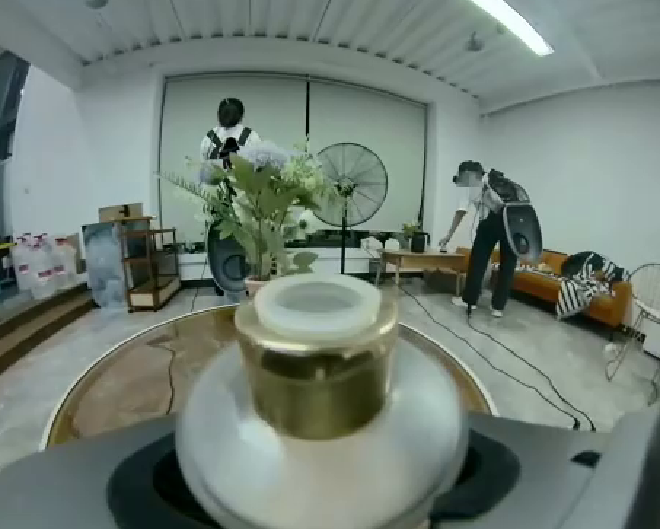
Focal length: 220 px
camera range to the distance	can't see any distance
true distance the spot at pixel (115, 223) to the spot at pixel (517, 318)	3.7m
the standing fan depth (from camera)	2.0m
